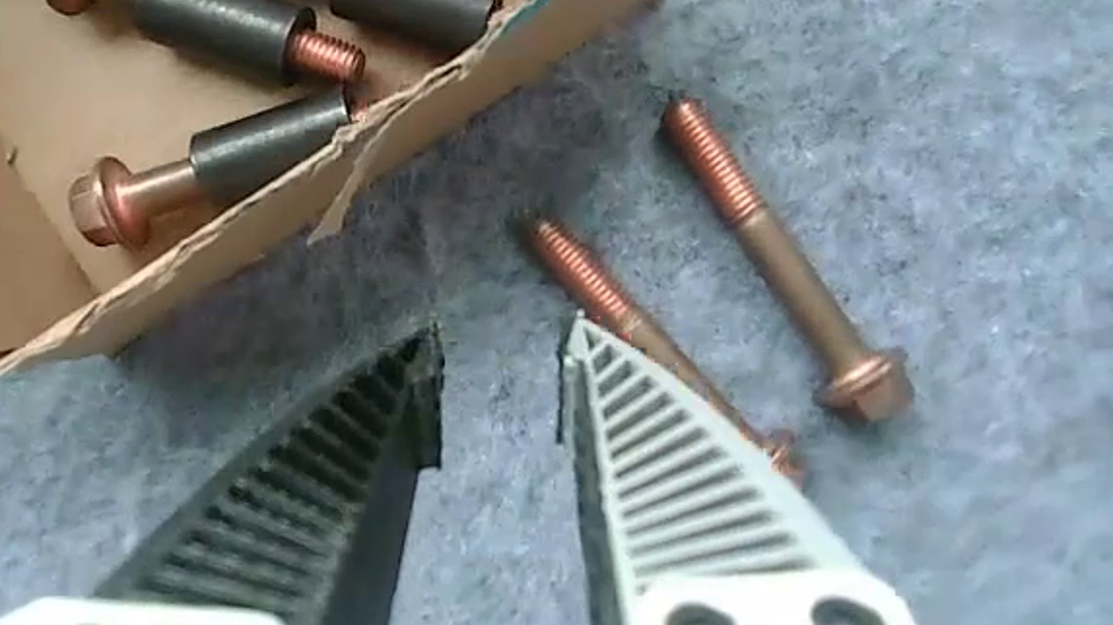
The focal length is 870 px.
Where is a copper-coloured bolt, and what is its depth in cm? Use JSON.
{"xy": [572, 263], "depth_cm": 18.8}
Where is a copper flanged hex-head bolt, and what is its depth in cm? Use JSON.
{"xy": [869, 387], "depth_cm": 17.4}
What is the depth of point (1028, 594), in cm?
18.0
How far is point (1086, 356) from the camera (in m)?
0.18
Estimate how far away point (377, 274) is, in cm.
19.7
